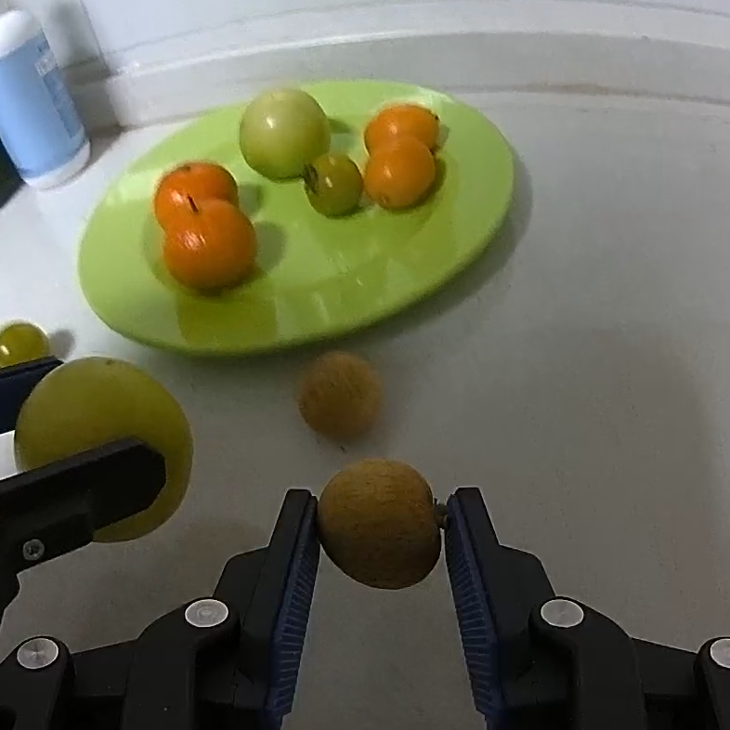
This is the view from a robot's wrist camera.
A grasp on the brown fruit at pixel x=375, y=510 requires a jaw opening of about 24 mm.
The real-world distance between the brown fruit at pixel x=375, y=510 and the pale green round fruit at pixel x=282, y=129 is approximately 226 mm.
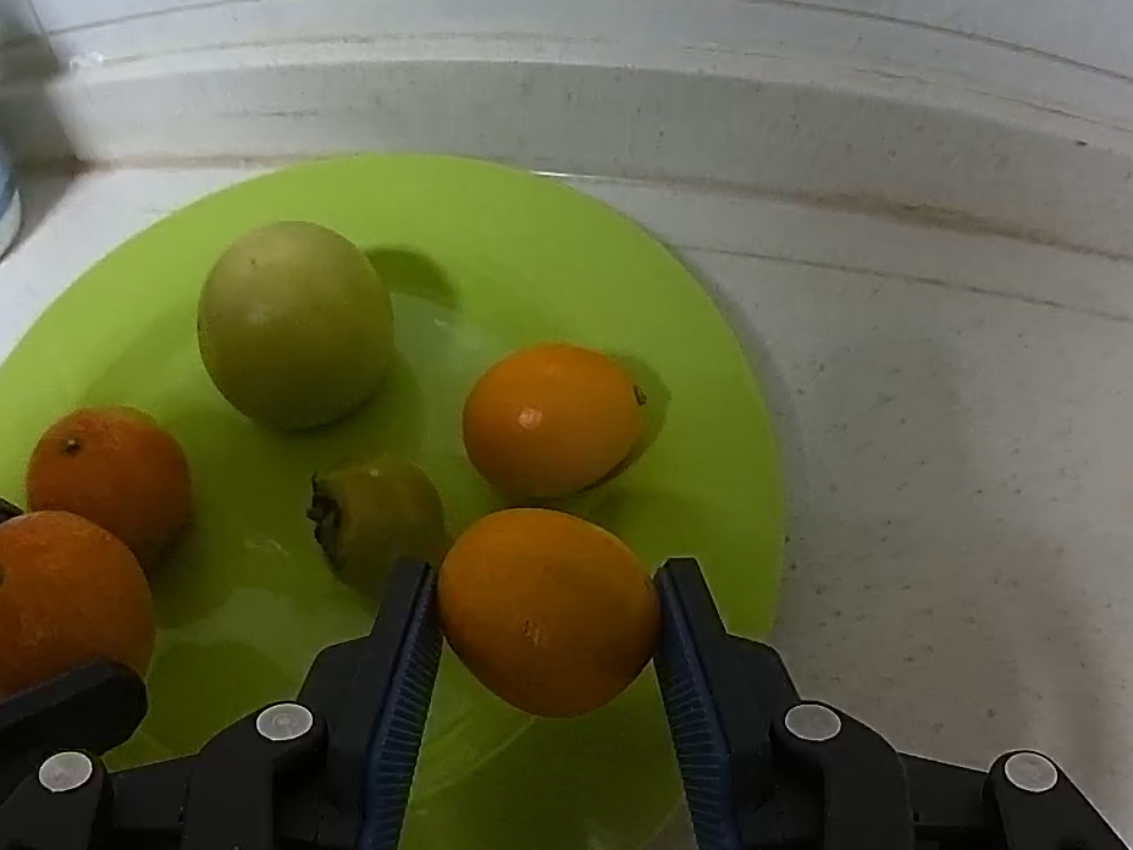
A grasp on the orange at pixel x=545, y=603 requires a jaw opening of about 34 mm.
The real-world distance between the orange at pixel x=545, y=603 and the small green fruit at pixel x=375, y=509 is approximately 54 mm.
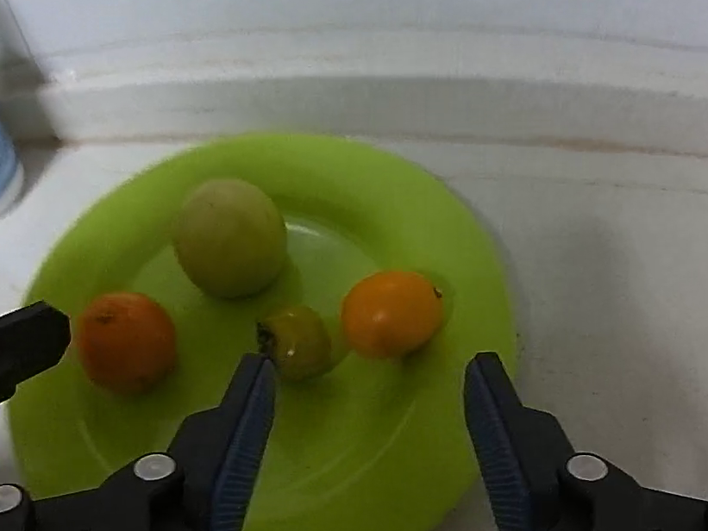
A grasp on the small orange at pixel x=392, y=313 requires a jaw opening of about 37 mm.
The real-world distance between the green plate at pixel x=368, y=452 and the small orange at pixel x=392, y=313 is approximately 52 mm.
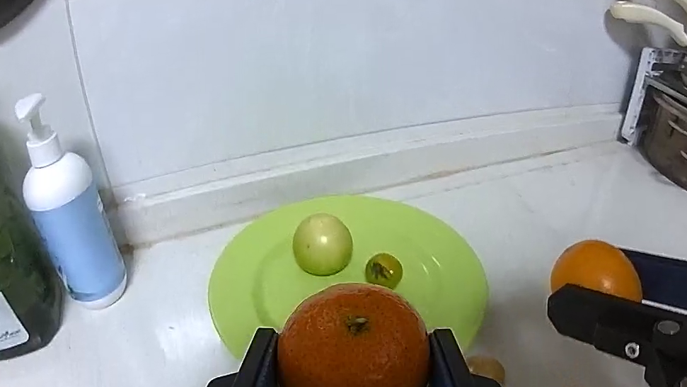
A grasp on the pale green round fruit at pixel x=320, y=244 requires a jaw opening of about 49 mm.
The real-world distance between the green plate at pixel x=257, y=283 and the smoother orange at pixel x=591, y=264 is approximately 271 mm.
